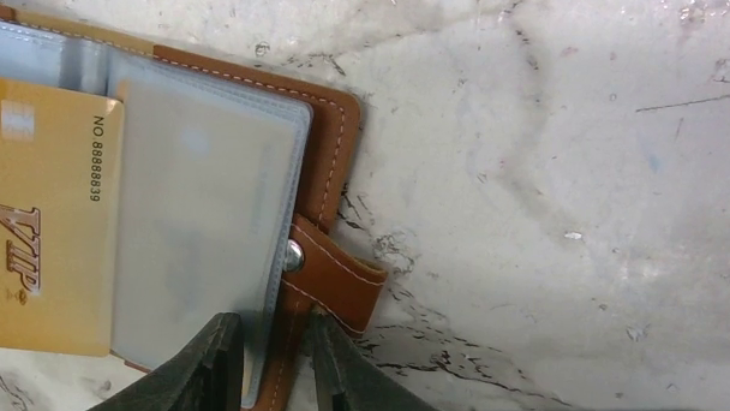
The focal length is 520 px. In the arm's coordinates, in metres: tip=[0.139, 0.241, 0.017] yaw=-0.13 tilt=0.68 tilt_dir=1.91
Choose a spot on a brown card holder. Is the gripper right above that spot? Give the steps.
Brown card holder: at (336, 284)
Spot straight below the gripper: (278, 325)
Offset right in the image ≈ 0.017 m
Offset up in the image ≈ 0.014 m
Image right, in the arm's axes = (cos(yaw), sin(yaw)) = (cos(-0.13), sin(-0.13)) = (0.992, -0.130)
Image up, in the arm's axes = (-sin(yaw), cos(yaw)) = (0.130, 0.992)
Move = offset right × image right + offset up × image up = 0.017 × (0.992, -0.130) + 0.014 × (0.130, 0.992) = (0.019, 0.012) m
Goal = tip + move = (0.139, 0.241) + (0.019, 0.012) = (0.158, 0.253) m
Length of the move = √(0.019² + 0.012²) = 0.022 m
Lined up (within 0.02 m)? 0.022 ≥ 0.02, so no
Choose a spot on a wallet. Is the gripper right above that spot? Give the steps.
Wallet: at (231, 124)
Spot straight below the gripper: (278, 325)
Offset right in the image ≈ -0.009 m
Offset up in the image ≈ 0.056 m
Image right, in the arm's axes = (cos(yaw), sin(yaw)) = (cos(-0.13), sin(-0.13)) = (0.992, -0.130)
Image up, in the arm's axes = (-sin(yaw), cos(yaw)) = (0.130, 0.992)
Move = offset right × image right + offset up × image up = -0.009 × (0.992, -0.130) + 0.056 × (0.130, 0.992) = (-0.002, 0.057) m
Goal = tip + move = (0.139, 0.241) + (-0.002, 0.057) = (0.137, 0.298) m
Length of the move = √((-0.002)² + 0.057²) = 0.057 m
Lined up (within 0.02 m)? 0.057 ≥ 0.02, so no
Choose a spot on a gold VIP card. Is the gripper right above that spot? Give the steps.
Gold VIP card: at (25, 137)
Spot straight below the gripper: (278, 325)
Offset right in the image ≈ -0.066 m
Offset up in the image ≈ 0.053 m
Image right, in the arm's axes = (cos(yaw), sin(yaw)) = (cos(-0.13), sin(-0.13)) = (0.992, -0.130)
Image up, in the arm's axes = (-sin(yaw), cos(yaw)) = (0.130, 0.992)
Move = offset right × image right + offset up × image up = -0.066 × (0.992, -0.130) + 0.053 × (0.130, 0.992) = (-0.059, 0.061) m
Goal = tip + move = (0.139, 0.241) + (-0.059, 0.061) = (0.080, 0.302) m
Length of the move = √((-0.059)² + 0.061²) = 0.085 m
Lined up (within 0.02 m)? 0.085 ≥ 0.02, so no
